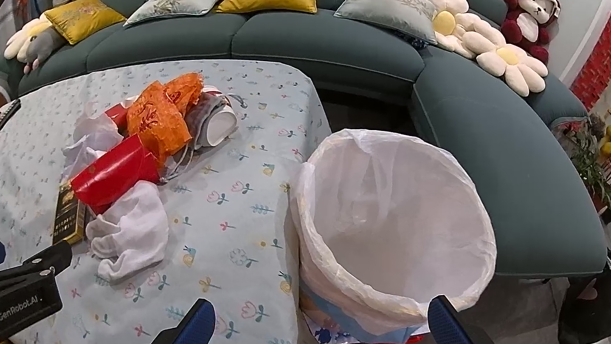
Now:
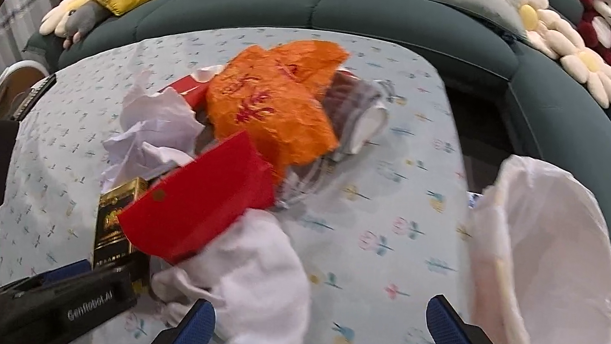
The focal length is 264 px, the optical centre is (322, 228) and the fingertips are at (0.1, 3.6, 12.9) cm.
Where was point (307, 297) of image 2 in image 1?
[165, 225]
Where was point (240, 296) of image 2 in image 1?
[128, 224]
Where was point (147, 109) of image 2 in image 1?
[90, 127]
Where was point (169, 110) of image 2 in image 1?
[103, 127]
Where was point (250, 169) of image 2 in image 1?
[138, 157]
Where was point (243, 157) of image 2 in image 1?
[134, 150]
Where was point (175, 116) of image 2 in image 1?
[106, 131]
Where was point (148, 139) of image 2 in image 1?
[90, 145]
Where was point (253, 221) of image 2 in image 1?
[139, 185]
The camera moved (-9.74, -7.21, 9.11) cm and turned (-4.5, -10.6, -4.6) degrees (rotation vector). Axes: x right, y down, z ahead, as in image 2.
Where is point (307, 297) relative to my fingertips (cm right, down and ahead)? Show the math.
Match in image 1: (165, 225)
Lens distortion: noticeable, but triangulation still works here
Corrected for the turn = (165, 225) rotated by (4.5, 10.6, 4.6) degrees = (226, 196)
Shift in y = 196 - 297 = -101 px
Pixels from centre = 196 - 228 = -32 px
Depth = (focal length · move down - pixels from centre · move ahead) / shift = (264 · (-7.21) - (-32) · 9.11) / (-101) = (-1903.44 - (-291.52)) / (-101) = -1611.92 / (-101) = 16.0 cm
Right of the camera = (x - centre x) · depth / focal length = (307 - 322) · 16.0 / 264 = -0.9 cm
Down from the camera = (y - centre y) · depth / focal length = (297 - 228) · 16.0 / 264 = 4.2 cm
Offset = (right, down, depth) - fingertips = (-0.9, 4.2, 16.0) - (0.1, 3.6, 12.9) = (-1.0, 0.6, 3.1) cm
If I closed now, would that point be between the fingertips? no
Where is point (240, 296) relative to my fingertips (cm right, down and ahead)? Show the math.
Match in image 1: (128, 224)
Lens distortion: too large to triangulate
Estimated depth ≈ 14.0 cm
Right of the camera ≈ -4.6 cm
Down from the camera ≈ 3.9 cm
Offset = (right, down, depth) - fingertips = (-4.6, 3.9, 14.0) - (0.1, 3.6, 12.9) = (-4.7, 0.3, 1.1) cm
If I closed now, would that point be between the fingertips? maybe
